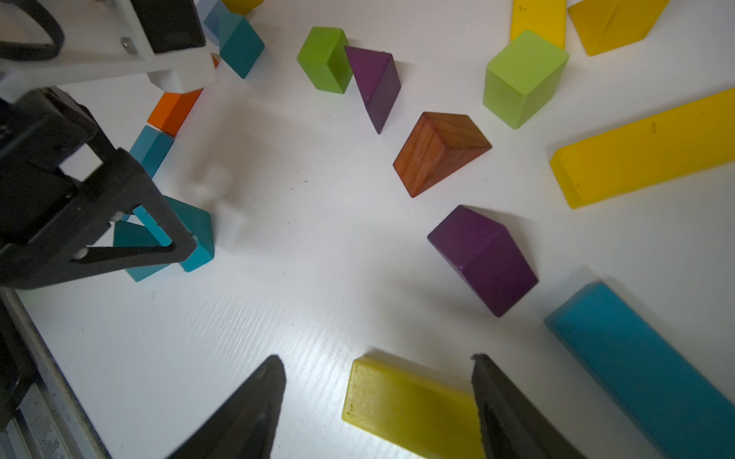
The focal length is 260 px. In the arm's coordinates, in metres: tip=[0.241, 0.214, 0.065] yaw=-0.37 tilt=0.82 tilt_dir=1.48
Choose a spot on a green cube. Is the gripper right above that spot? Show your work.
Green cube: pixel (524, 70)
Spot straight below the gripper: (404, 351)
Offset right in the image ≈ 0.077 m
Offset up in the image ≈ 0.138 m
Image right, in the arm's axes = (cos(yaw), sin(yaw)) = (cos(-0.37), sin(-0.37)) = (0.932, -0.362)
Image up, in the arm's axes = (-sin(yaw), cos(yaw)) = (0.362, 0.932)
Move = offset right · image right + offset up · image up = 0.077 · (0.932, -0.362) + 0.138 · (0.362, 0.932) = (0.122, 0.101) m
New position = tip + move = (0.241, 0.214) + (0.122, 0.101) = (0.363, 0.315) m
Length of the move = √(0.122² + 0.101²) = 0.158 m
Lined up (within 0.02 m)? 0.158 ≥ 0.02, so no
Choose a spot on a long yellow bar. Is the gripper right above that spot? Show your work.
Long yellow bar: pixel (539, 16)
Spot straight below the gripper: (404, 351)
Offset right in the image ≈ 0.097 m
Offset up in the image ≈ 0.189 m
Image right, in the arm's axes = (cos(yaw), sin(yaw)) = (cos(-0.37), sin(-0.37)) = (0.932, -0.362)
Image up, in the arm's axes = (-sin(yaw), cos(yaw)) = (0.362, 0.932)
Move = offset right · image right + offset up · image up = 0.097 · (0.932, -0.362) + 0.189 · (0.362, 0.932) = (0.159, 0.141) m
New position = tip + move = (0.241, 0.214) + (0.159, 0.141) = (0.400, 0.355) m
Length of the move = √(0.159² + 0.141²) = 0.213 m
Lined up (within 0.02 m)? 0.213 ≥ 0.02, so no
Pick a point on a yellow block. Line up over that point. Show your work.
Yellow block: pixel (677, 144)
Spot straight below the gripper: (404, 351)
Offset right in the image ≈ 0.139 m
Offset up in the image ≈ 0.093 m
Image right, in the arm's axes = (cos(yaw), sin(yaw)) = (cos(-0.37), sin(-0.37)) = (0.932, -0.362)
Image up, in the arm's axes = (-sin(yaw), cos(yaw)) = (0.362, 0.932)
Move = offset right · image right + offset up · image up = 0.139 · (0.932, -0.362) + 0.093 · (0.362, 0.932) = (0.163, 0.036) m
New position = tip + move = (0.241, 0.214) + (0.163, 0.036) = (0.404, 0.250) m
Length of the move = √(0.163² + 0.036²) = 0.167 m
Already lined up (within 0.02 m)? 0.167 ≥ 0.02, so no
